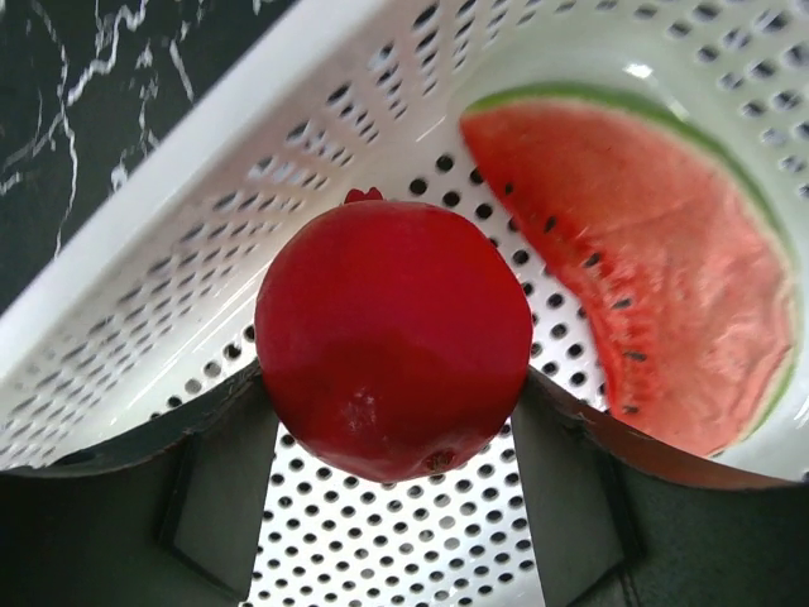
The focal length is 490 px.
Prompt: On a mirror-reversed display of this view, which side of the red round fruit at pixel (x=395, y=315) would the watermelon slice at pixel (x=636, y=209) show up on, right or left?
(A) right
(B) left
Response: (B)

Prompt: If the watermelon slice at pixel (x=636, y=209) were nudged toward the picture's centre line, which way would it travel, left or right?
(A) left
(B) right
Response: (A)

Prompt: Does a band rising from the image's bottom edge touch the watermelon slice at pixel (x=636, y=209) before it touches the red round fruit at pixel (x=395, y=315)?
(A) yes
(B) no
Response: (B)

